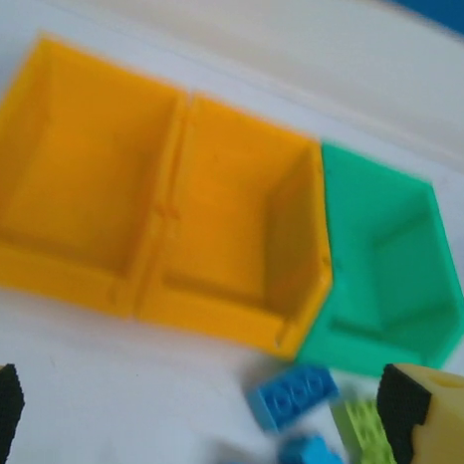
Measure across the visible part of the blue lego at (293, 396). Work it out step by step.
Actual size: about 3.1 cm
Opposite edges: (280, 374), (303, 413)
Size in pixels = sqrt((303 - 280)^2 + (413 - 374)^2) = 45 px
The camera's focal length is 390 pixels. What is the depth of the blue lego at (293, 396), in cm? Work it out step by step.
Depth = focal length * actual size / size in pixels = 390 * 3.1 / 45 = 26.9 cm
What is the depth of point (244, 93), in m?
0.467
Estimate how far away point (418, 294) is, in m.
0.331
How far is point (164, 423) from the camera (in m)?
0.261
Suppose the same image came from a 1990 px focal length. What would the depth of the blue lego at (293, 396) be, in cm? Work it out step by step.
Depth = focal length * actual size / size in pixels = 1990 * 3.1 / 45 = 137.1 cm
